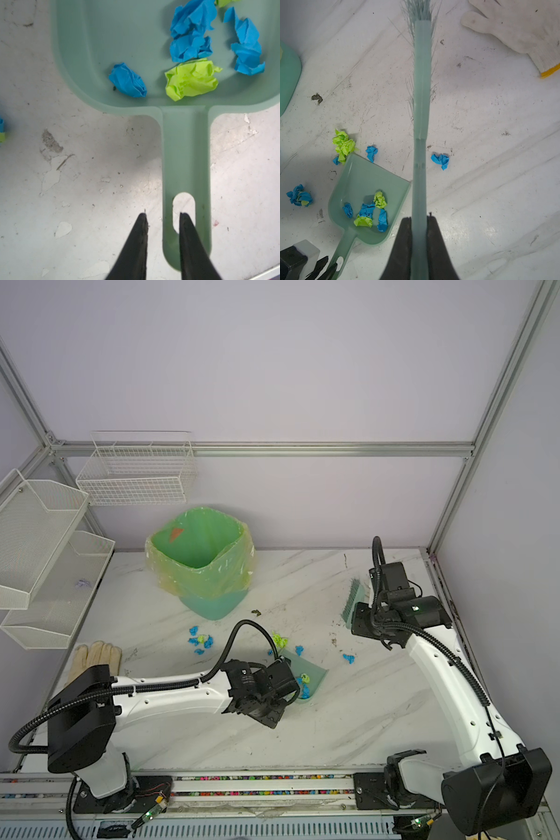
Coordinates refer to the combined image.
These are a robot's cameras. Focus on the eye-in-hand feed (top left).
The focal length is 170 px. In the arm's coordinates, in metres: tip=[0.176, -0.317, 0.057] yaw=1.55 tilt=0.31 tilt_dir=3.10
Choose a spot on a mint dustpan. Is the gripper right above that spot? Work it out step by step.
Mint dustpan: pixel (111, 31)
Spot straight below the gripper: (163, 225)
Gap right in the picture ≈ -0.035 m
Gap up in the picture ≈ 0.106 m
Picture right, in the arm's axes = (cos(yaw), sin(yaw)) = (cos(1.55), sin(1.55)) = (0.021, 1.000)
Picture up, in the arm's axes = (-sin(yaw), cos(yaw)) = (-1.000, 0.021)
Move = gap right · picture right + gap up · picture up = -0.035 · (0.021, 1.000) + 0.106 · (-1.000, 0.021) = (-0.107, -0.033) m
Target = tip + move = (0.176, -0.317) + (-0.107, -0.033) = (0.069, -0.350) m
Distance to move = √((-0.107)² + (-0.033)²) = 0.112 m
Lined up (within 0.02 m)? 0.112 ≥ 0.02, so no
